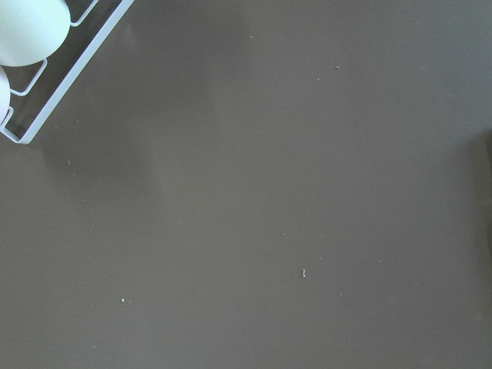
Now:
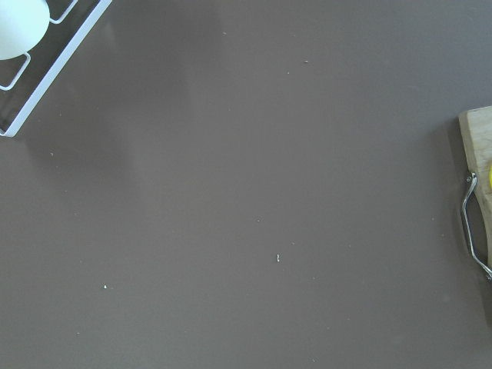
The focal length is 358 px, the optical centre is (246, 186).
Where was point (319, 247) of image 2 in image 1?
[347, 263]
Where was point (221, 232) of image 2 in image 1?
[244, 245]
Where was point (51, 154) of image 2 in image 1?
[68, 162]
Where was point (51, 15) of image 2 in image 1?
[71, 19]
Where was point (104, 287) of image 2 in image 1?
[122, 300]
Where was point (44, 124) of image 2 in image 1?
[61, 131]
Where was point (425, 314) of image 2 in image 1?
[458, 334]
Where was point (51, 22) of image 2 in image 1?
[71, 26]
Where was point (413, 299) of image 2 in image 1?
[445, 318]
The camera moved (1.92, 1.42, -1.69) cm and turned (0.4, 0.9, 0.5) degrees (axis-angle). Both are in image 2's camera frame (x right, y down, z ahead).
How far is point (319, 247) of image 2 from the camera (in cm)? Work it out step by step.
In image 1: (347, 263)
Lens distortion: small
With the camera's turn undone = (347, 263) rotated by (-0.4, -0.9, -0.5) degrees = (342, 264)
Parallax in x = 342 − 319 = 23 px
Pixels from centre = 342 − 246 = 96 px
Depth = (focal length × move right − pixels from centre × move ahead) ÷ parallax = (358 × 1.92 − 96 × (-1.69)) ÷ 23 = (687.36 − (-162.24)) ÷ 23 = 849.6 ÷ 23 = 36.9 cm
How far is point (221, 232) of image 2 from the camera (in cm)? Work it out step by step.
In image 1: (244, 245)
Lens distortion: small
With the camera's turn undone = (244, 245) rotated by (-0.4, -0.9, -0.5) degrees = (239, 248)
Parallax in x = 239 − 221 = 18 px
Pixels from centre = 239 − 246 = -7 px
Depth = (focal length × move right − pixels from centre × move ahead) ÷ parallax = (358 × 1.92 − (-7) × (-1.69)) ÷ 18 = (687.36 − 11.83) ÷ 18 = 675.53 ÷ 18 = 37.5 cm
